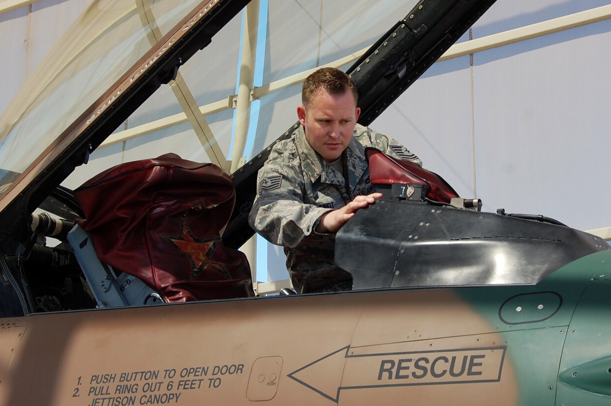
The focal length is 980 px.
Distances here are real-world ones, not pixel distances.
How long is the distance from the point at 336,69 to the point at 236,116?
753mm

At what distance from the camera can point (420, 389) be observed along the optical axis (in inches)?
92.3

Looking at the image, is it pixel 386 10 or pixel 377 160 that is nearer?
pixel 377 160

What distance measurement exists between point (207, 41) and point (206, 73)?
1.66ft

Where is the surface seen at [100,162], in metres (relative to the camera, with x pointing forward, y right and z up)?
(3.51, -0.72, 0.14)

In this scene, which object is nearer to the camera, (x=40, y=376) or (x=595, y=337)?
(x=595, y=337)

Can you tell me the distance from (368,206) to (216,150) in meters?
1.32

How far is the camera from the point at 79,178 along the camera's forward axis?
357 cm

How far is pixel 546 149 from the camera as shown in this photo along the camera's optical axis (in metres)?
11.2

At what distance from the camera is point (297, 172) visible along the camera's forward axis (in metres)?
3.46

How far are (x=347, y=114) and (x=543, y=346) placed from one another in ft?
4.56

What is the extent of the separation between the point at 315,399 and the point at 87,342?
844mm

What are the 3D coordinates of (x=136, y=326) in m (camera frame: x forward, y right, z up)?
(2.93, -0.49, -0.36)

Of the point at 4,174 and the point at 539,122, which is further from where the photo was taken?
the point at 539,122

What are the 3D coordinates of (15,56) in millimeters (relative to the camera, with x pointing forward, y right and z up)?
(16195, -4733, 2403)

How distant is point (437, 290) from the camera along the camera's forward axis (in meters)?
2.47

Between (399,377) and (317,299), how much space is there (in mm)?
350

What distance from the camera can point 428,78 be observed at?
12.4m

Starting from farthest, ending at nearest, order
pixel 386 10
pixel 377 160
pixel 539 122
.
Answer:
1. pixel 539 122
2. pixel 386 10
3. pixel 377 160

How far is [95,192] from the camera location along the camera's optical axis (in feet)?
11.4

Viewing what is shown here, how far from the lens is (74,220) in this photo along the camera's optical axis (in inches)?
150

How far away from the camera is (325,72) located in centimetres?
342

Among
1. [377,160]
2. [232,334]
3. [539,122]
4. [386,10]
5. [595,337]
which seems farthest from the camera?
[539,122]
